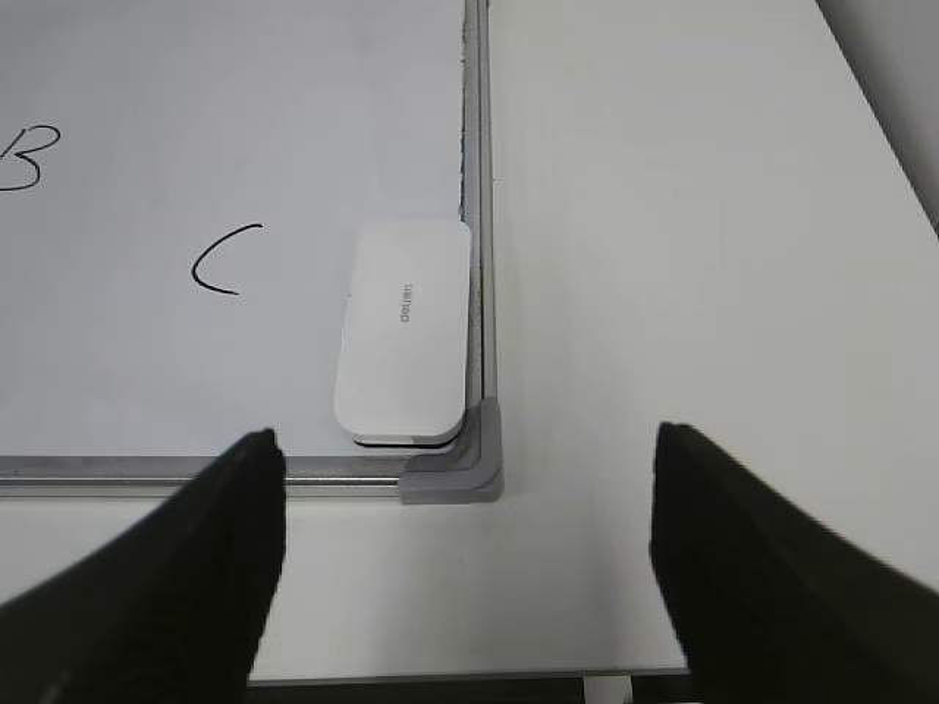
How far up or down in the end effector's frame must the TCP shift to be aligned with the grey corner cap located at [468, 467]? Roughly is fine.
down by 13 centimeters
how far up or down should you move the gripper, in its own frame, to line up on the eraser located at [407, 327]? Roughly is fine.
down by 8 centimeters
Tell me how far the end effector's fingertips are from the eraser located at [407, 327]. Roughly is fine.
24 centimeters
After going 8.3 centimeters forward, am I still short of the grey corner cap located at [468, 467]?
yep
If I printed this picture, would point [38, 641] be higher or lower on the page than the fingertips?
lower
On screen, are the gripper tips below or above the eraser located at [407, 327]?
below
